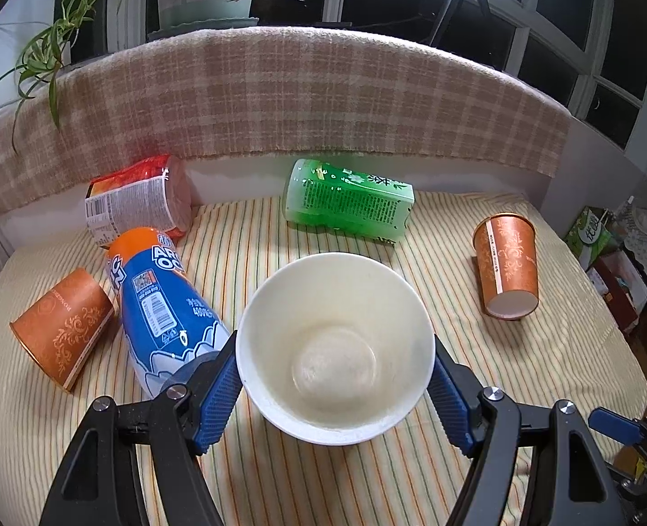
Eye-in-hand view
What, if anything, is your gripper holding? My gripper is holding a white, round, open-topped cup or tub between its blue-padded jaws.
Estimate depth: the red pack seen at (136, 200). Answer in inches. 7.9 inches
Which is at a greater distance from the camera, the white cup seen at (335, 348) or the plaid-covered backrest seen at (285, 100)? the plaid-covered backrest
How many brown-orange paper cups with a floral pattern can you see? There are two of them.
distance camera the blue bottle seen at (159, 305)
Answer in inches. 5.4 inches
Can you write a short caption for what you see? A robot gripper holds a white cup above a striped cloth scattered with paper cups and colourful containers.
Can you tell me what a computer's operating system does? It manages the computer's hardware and lets other programs run on it.
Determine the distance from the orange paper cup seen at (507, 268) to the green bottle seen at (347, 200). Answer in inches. 6.2 inches
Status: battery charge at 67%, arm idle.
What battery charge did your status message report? 67%
